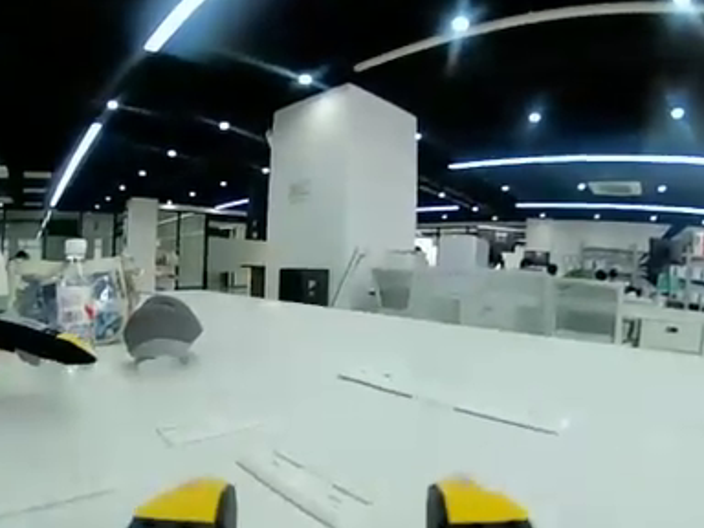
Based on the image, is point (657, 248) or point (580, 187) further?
point (580, 187)

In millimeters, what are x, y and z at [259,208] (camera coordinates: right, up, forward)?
(-1167, 723, 4812)

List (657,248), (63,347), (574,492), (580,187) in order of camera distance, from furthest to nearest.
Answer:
1. (580,187)
2. (657,248)
3. (63,347)
4. (574,492)

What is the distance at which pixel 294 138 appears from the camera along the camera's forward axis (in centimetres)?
325.4

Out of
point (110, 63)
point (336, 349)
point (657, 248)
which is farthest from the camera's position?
point (657, 248)

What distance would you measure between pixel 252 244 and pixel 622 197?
5.425m

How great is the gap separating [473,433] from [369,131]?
3.034 meters

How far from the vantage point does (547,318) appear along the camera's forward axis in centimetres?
101.4

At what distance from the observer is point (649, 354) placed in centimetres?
67.4

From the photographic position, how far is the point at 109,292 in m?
0.566

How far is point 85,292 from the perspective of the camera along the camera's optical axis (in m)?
0.410

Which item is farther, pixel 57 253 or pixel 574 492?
pixel 57 253

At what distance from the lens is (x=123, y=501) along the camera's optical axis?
172 millimetres

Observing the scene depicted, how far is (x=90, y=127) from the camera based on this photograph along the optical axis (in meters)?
3.254

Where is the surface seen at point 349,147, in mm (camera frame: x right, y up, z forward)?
(-14, 906, 2922)

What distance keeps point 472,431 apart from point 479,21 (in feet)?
8.974

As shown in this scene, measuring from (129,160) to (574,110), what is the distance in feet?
17.210

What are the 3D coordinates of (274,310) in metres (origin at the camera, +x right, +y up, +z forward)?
(-0.247, -0.148, 1.208)

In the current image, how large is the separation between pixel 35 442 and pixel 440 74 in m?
3.536

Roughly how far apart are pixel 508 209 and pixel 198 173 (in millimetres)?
4429

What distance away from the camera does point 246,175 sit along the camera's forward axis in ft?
16.183

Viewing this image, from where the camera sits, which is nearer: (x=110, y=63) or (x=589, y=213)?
(x=110, y=63)

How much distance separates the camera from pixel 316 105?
3.110 metres
